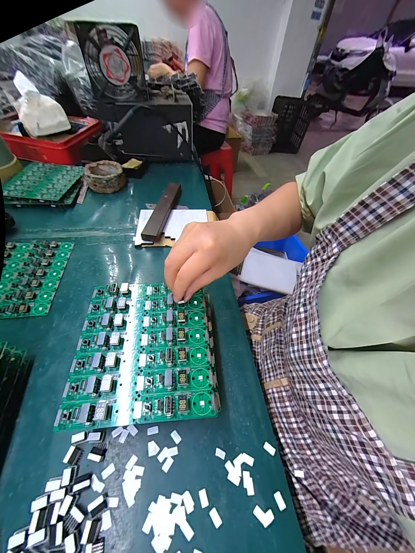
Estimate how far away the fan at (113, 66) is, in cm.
44.5
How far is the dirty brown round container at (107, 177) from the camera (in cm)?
50.6
